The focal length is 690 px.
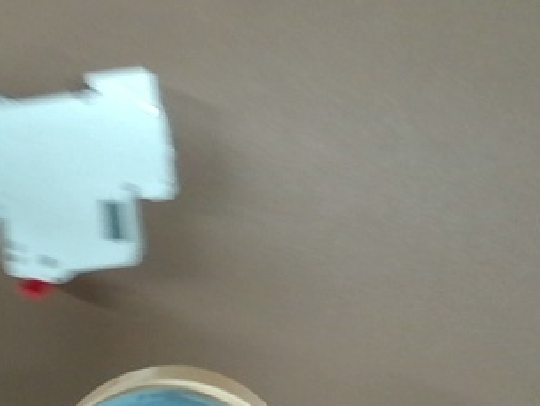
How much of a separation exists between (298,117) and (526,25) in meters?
0.096

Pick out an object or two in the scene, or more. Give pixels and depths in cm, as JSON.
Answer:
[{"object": "white breaker", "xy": [57, 171], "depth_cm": 23.4}]

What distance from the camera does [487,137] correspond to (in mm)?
285

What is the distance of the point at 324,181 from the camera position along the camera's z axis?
0.914 ft

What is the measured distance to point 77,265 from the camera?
23.9 cm

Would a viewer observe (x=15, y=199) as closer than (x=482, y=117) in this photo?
Yes

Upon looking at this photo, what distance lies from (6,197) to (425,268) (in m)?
0.166

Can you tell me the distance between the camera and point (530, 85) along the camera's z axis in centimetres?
28.6

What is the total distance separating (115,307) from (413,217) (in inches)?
4.95

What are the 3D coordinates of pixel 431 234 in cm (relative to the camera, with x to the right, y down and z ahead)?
(6.4, 1.3, 28.4)

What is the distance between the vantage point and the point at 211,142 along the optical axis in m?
0.273

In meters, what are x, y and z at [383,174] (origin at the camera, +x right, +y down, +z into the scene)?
(0.044, -0.011, 0.281)

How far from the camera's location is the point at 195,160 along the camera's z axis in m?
0.273

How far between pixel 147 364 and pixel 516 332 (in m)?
0.153

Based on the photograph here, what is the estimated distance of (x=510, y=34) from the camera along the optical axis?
0.931 feet

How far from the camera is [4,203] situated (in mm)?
233

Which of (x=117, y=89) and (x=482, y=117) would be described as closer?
(x=117, y=89)

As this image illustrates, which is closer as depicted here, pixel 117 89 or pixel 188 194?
pixel 117 89
